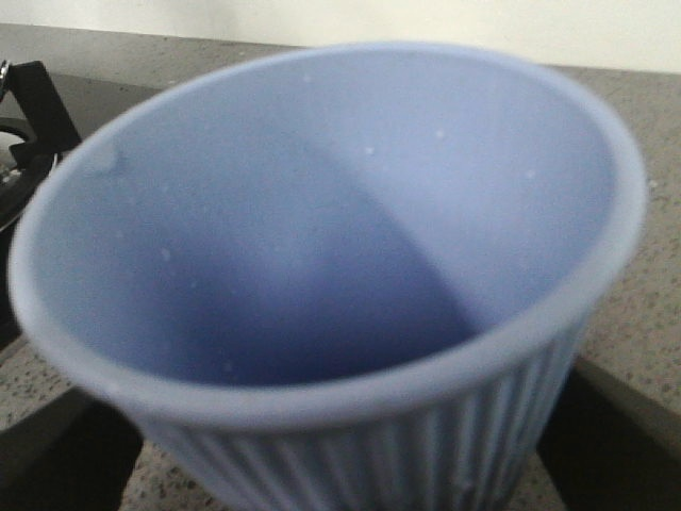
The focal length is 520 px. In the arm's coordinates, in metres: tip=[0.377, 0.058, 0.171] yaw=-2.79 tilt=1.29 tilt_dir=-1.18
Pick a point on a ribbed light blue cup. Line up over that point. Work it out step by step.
Ribbed light blue cup: at (327, 263)
Where the gripper would land: (372, 494)
Gap right in the picture ≈ -0.002 m
Gap up in the picture ≈ 0.021 m
Picture right, in the arm's axes = (cos(yaw), sin(yaw)) = (cos(-2.79), sin(-2.79)) = (-0.939, -0.344)
Picture up, in the arm's axes = (-sin(yaw), cos(yaw)) = (0.344, -0.939)
Move = gap right * picture right + gap up * picture up = -0.002 * (-0.939, -0.344) + 0.021 * (0.344, -0.939) = (0.009, -0.019) m
New position = tip + move = (0.377, 0.058) + (0.009, -0.019) = (0.386, 0.039) m
Distance to move = sqrt(0.009^2 + (-0.019)^2) = 0.021 m
Lined up before the move (within 0.02 m)? 0.021 >= 0.02, so no
